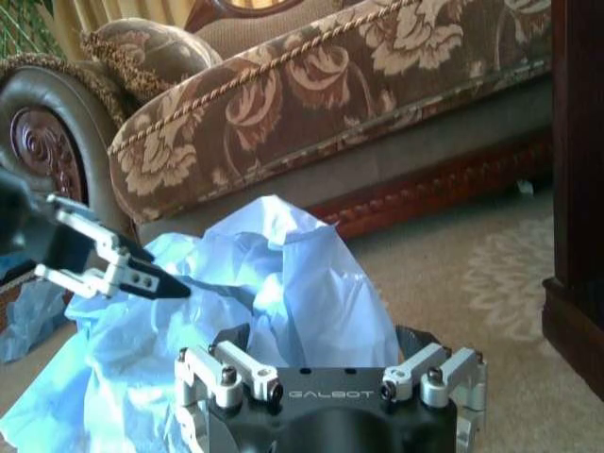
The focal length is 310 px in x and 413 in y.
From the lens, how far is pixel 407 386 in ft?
0.40

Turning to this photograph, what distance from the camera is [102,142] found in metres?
0.79

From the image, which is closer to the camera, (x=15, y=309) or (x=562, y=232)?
(x=562, y=232)

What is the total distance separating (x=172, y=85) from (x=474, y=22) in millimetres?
739

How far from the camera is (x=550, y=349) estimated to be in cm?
45.7

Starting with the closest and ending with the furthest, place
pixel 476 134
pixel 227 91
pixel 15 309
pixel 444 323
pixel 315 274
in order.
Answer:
pixel 315 274 < pixel 444 323 < pixel 227 91 < pixel 476 134 < pixel 15 309

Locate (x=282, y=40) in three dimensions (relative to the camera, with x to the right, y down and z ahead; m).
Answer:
(-0.050, -0.322, 0.685)

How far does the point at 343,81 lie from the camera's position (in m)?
0.65

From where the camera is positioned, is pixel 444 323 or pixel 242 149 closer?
pixel 444 323

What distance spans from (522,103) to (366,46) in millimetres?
397

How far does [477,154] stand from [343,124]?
358mm

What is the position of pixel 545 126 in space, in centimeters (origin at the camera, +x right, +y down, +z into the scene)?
(58.4, -19.1, 73.6)

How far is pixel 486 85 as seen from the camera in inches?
25.04

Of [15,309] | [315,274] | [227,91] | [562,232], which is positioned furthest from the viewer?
[15,309]

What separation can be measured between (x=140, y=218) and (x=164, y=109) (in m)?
0.21

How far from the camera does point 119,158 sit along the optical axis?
72.6cm

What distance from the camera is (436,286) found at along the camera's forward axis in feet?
2.19

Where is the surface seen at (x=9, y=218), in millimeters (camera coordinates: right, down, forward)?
(-208, -7, 215)

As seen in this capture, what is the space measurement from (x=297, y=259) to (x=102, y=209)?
32.31 inches

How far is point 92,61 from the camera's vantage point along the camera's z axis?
81.4cm

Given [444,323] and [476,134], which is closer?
[444,323]

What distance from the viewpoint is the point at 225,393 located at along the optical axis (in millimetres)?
120

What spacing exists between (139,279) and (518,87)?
2.723 ft
